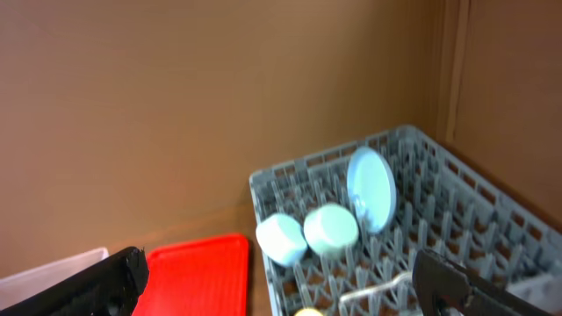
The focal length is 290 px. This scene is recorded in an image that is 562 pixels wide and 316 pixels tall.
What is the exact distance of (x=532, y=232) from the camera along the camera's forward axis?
0.52 metres

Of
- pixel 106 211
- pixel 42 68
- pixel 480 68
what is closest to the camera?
pixel 42 68

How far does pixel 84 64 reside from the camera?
593 mm

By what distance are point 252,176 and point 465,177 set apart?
526 mm

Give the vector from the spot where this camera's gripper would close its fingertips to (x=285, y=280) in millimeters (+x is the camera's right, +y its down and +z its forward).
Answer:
(17, 232, 521)

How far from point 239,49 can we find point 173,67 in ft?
0.49

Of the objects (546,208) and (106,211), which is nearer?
(546,208)

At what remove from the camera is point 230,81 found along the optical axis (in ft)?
2.19

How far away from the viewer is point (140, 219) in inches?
32.71

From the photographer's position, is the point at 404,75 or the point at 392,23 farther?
the point at 404,75

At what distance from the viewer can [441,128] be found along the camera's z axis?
84.1 centimetres

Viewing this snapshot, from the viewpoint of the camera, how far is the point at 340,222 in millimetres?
597

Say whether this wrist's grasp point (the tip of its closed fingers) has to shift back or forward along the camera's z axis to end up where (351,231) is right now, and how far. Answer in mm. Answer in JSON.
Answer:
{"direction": "forward", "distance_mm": 496}

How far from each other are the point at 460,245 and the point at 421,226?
95 mm

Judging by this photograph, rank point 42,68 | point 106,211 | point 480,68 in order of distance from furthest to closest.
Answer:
point 106,211
point 480,68
point 42,68

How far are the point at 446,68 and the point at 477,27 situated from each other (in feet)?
0.40

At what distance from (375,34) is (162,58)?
1.610 feet

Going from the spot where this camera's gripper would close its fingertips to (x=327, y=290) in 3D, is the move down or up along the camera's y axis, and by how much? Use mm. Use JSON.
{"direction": "down", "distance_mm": 236}

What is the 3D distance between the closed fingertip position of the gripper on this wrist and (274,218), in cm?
51.9

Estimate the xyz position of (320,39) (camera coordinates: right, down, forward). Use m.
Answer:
(0.098, -0.273, 0.653)

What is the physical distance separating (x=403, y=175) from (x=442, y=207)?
13.1cm

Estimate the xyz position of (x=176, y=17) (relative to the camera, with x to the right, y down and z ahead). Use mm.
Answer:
(-207, -287, 579)

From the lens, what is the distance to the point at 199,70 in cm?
64.2

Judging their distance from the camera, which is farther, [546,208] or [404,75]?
[404,75]

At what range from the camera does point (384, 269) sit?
0.57 metres

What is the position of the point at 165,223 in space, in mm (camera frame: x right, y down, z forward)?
(-338, 198, 853)

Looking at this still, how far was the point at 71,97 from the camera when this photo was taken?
0.62 metres
